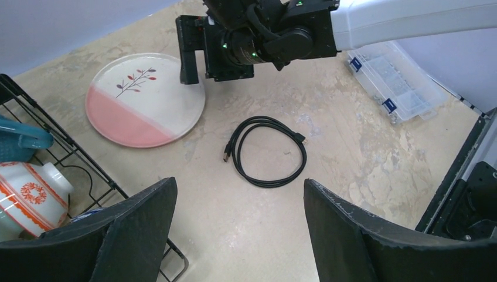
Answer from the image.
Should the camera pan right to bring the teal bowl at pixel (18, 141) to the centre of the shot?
No.
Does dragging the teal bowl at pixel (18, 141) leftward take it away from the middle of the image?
Yes.
